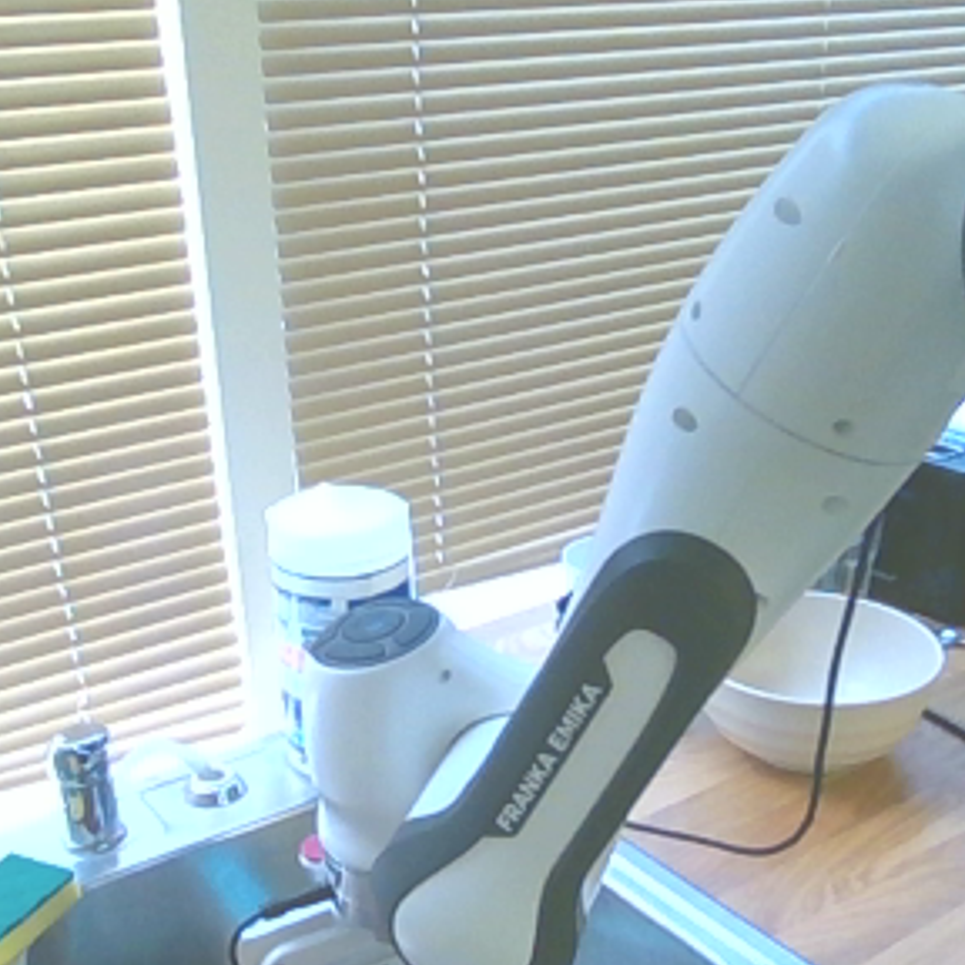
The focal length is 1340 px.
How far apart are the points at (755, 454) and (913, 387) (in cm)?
5.8
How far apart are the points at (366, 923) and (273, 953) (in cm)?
5.5
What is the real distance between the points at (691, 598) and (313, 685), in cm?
23.8
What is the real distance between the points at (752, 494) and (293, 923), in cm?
38.3
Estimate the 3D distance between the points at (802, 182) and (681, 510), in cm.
12.4
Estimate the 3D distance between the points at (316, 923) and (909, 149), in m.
0.501
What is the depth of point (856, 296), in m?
0.452
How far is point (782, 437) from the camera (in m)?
0.488
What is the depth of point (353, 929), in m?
0.749
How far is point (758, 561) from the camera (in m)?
0.503
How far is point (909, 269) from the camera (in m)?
0.444
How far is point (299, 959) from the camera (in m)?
0.741
